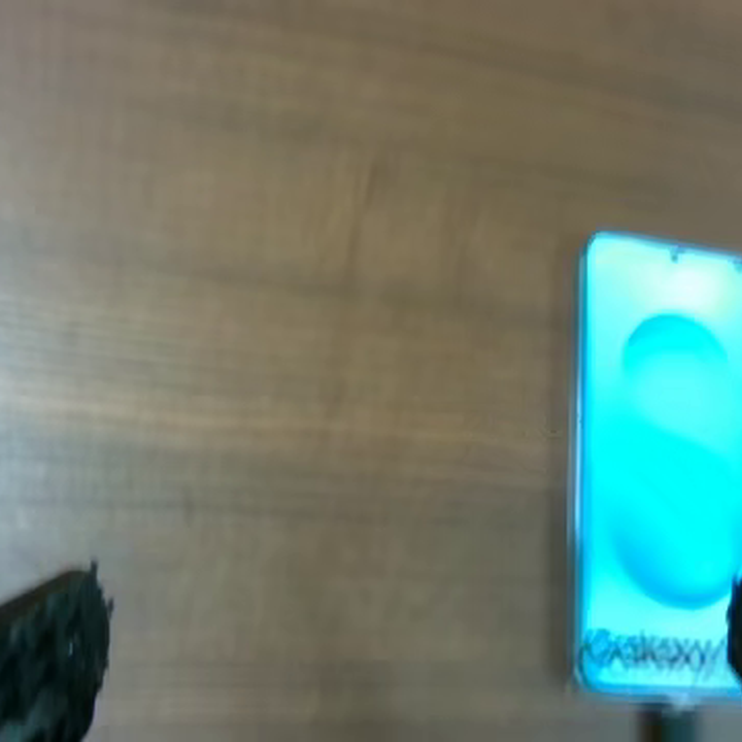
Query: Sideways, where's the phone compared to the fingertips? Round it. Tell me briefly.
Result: Looks like 8 cm to the right.
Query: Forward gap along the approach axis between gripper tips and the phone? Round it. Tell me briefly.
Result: Around 9 cm forward.
